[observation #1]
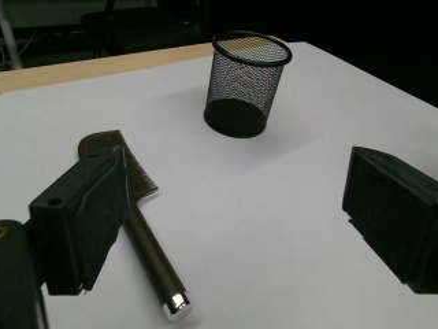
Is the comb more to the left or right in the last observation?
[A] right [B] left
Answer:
[B]
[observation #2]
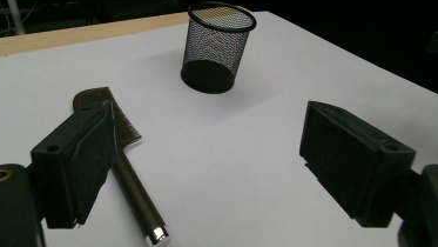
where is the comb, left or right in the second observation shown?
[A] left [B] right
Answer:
[A]
